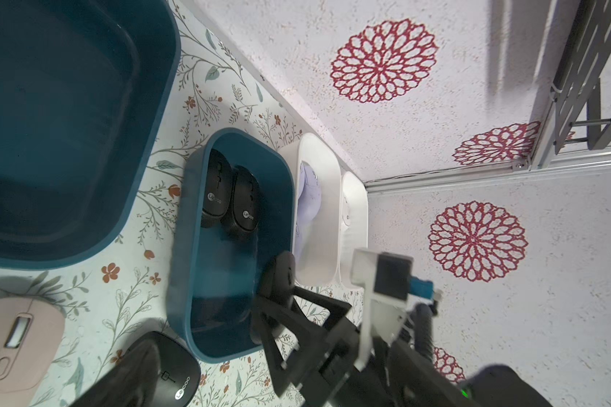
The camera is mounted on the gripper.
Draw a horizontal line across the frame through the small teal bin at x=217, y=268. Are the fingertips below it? Yes.
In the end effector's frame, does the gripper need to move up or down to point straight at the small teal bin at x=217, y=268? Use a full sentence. In the gripper frame, the vertical direction toward the small teal bin at x=217, y=268 is down.
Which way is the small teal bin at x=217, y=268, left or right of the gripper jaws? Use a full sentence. Compared with the jaws, the small teal bin at x=217, y=268 is off to the left.
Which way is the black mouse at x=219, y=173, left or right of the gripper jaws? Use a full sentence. Compared with the jaws, the black mouse at x=219, y=173 is off to the left.
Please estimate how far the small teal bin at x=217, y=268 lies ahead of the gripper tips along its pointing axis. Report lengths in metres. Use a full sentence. The small teal bin at x=217, y=268 lies ahead of the gripper tips, along the gripper axis, by 0.201 m.
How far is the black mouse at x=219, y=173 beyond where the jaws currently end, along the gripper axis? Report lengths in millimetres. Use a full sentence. Ignoring sideways offset, the black mouse at x=219, y=173 is ahead of the fingertips along the gripper's pointing direction by 243 mm.
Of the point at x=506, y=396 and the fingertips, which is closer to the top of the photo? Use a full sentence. The fingertips are closer to the top edge than the point at x=506, y=396.
